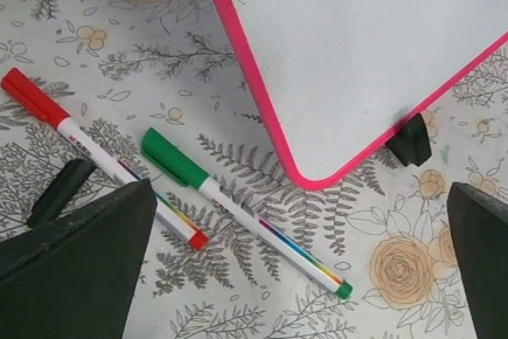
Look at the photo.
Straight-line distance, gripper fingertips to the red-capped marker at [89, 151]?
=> 16.0 cm.
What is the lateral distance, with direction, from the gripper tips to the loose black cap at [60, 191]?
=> Left 12.4 cm.
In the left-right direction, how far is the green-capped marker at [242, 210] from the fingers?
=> Left 3.2 cm.
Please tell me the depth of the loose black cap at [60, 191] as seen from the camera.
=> 25.6 cm.
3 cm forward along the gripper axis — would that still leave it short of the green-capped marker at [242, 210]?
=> Yes.
